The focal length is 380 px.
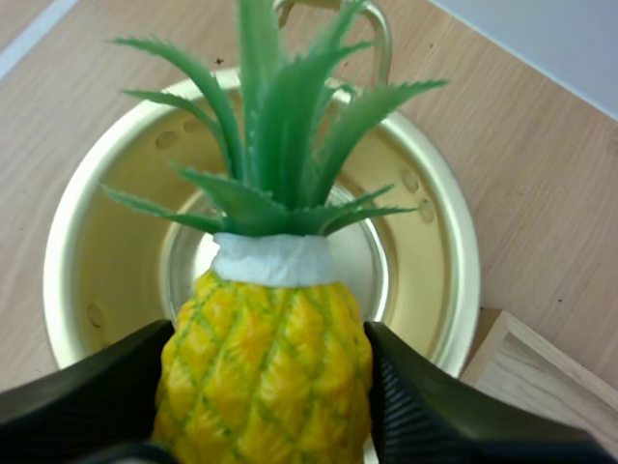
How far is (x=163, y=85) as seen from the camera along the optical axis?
0.228 metres

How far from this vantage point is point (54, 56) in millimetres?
230

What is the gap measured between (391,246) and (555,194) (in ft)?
0.359

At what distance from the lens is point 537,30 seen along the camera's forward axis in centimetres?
23.8

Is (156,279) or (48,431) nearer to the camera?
(48,431)

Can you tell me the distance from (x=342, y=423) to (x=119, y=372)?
0.175 ft

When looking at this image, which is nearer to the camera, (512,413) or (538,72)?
(512,413)

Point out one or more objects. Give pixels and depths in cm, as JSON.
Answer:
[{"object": "open pot", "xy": [439, 279], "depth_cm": 14.8}, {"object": "pineapple", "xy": [266, 339], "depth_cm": 8.3}]

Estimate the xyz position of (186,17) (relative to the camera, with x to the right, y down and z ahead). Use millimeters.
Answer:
(-79, -138, 236)

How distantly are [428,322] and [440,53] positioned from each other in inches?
6.89

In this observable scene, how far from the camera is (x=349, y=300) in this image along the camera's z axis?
0.101 meters

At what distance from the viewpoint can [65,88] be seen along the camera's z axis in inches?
8.91

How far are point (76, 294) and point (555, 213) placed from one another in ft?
0.814

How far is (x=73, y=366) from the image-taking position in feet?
0.270

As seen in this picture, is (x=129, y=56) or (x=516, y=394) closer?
(x=516, y=394)

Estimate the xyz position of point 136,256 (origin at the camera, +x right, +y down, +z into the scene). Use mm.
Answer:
(-84, 10, 179)

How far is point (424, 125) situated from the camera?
0.226 metres

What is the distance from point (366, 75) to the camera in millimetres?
231
